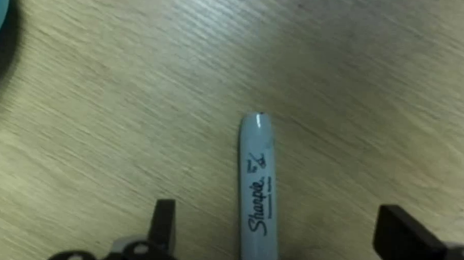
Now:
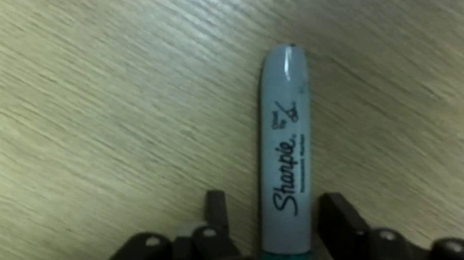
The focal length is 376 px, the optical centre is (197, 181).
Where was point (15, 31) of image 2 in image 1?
[61, 98]
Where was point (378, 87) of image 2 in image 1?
[327, 140]
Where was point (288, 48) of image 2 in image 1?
[258, 115]
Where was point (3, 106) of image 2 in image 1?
[51, 151]
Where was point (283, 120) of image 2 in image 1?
[255, 166]
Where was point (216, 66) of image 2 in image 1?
[207, 124]
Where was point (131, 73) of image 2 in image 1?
[145, 128]
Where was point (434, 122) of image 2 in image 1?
[370, 166]
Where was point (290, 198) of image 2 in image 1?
[260, 223]
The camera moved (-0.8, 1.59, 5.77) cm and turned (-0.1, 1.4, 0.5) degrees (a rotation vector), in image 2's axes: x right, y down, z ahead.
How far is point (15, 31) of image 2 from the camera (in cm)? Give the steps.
In image 1: (61, 98)
Lens distortion: small
With the camera's turn undone = (61, 98) rotated by (0.1, -1.4, -0.5) degrees = (50, 98)
Disparity in y = 98 - 31 = 67 px
Pixels from centre = 98 - 181 = -83 px
Depth = (focal length * move down - pixels from centre * move ahead) / disparity = (376 * 1.59 - (-83) * 5.77) / 67 = (597.84 - (-478.91)) / 67 = 1076.75 / 67 = 16.1 cm
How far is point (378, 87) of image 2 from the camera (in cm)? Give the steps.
In image 1: (327, 140)
Lens distortion: small
With the camera's turn undone = (327, 140) rotated by (0.1, -1.4, -0.5) degrees = (316, 139)
Disparity in x = 316 - 378 = -62 px
Pixels from centre = 316 - 197 = 119 px
Depth = (focal length * move right - pixels from centre * move ahead) / disparity = (376 * (-0.8) - 119 * 5.77) / (-62) = (-300.8 - 686.63) / (-62) = -987.43 / (-62) = 15.9 cm
